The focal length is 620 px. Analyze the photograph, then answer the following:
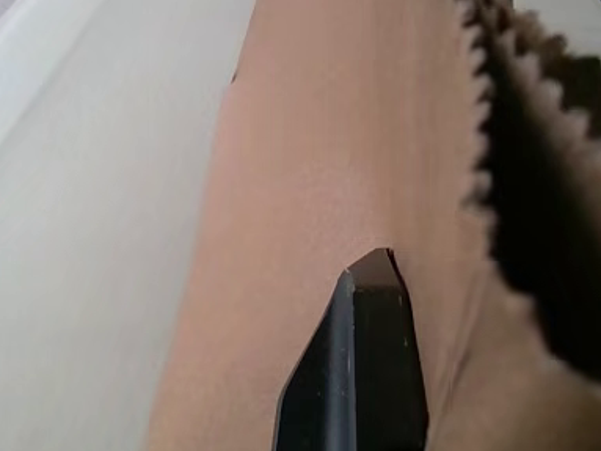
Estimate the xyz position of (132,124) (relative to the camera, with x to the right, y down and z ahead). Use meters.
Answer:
(-0.080, -0.049, 0.306)

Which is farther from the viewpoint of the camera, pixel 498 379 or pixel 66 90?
pixel 66 90

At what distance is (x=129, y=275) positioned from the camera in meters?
0.235

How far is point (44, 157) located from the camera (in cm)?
29.2

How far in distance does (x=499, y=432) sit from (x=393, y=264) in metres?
0.036

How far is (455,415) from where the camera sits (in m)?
0.062

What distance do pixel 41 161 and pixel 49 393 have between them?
0.126m

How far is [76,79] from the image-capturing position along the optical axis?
0.336 m

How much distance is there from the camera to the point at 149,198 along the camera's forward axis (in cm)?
26.7

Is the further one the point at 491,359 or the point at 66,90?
the point at 66,90

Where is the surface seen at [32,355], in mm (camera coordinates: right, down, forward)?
(-90, 44, 213)

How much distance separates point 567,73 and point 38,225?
0.777 ft

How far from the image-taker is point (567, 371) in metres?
0.041

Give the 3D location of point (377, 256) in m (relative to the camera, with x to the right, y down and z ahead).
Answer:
(0.011, 0.005, 0.089)

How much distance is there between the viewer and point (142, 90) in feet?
1.070

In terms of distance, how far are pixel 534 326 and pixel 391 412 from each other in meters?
0.025

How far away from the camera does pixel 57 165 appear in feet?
0.940

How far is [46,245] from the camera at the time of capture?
25.1 cm

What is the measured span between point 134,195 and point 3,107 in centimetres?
10.4
